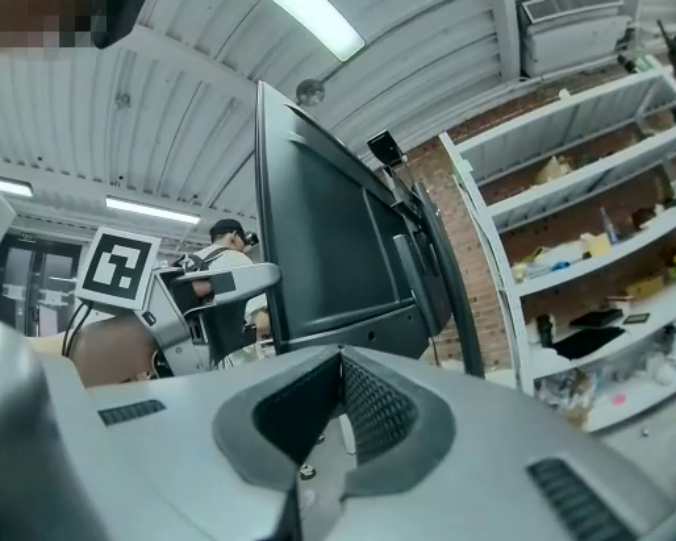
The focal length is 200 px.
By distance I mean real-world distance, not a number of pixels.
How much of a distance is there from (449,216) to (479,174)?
426 mm

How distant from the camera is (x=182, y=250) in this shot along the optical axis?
10.948 feet

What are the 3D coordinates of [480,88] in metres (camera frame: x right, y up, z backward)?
(1.469, 1.814, -1.262)

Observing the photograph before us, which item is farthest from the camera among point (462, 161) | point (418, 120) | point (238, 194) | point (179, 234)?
point (179, 234)

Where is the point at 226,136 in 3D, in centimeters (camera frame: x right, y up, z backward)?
(-110.8, 130.0, -155.0)

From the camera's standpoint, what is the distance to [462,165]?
90.0cm

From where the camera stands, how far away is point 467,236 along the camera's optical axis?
142.0 centimetres

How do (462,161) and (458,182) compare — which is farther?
(458,182)

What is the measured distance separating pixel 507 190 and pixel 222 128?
100.86 inches

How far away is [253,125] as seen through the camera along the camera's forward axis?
4.997 ft

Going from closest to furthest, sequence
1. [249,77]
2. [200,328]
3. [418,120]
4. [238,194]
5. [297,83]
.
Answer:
[200,328] < [249,77] < [297,83] < [418,120] < [238,194]

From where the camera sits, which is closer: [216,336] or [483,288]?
[216,336]

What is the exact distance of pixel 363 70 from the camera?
1159mm

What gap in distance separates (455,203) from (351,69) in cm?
142.8

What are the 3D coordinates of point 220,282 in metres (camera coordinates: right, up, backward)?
(-0.105, -0.012, -0.164)

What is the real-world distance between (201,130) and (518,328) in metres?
2.753

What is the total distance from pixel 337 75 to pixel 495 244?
1.709 m

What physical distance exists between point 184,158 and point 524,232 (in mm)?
3247

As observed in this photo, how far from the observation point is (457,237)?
58.05 inches

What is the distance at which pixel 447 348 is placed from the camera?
4.890ft

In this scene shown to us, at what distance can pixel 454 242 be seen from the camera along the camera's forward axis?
1.489m

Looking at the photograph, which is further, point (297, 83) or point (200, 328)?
point (297, 83)

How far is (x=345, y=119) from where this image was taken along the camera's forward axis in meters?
1.653
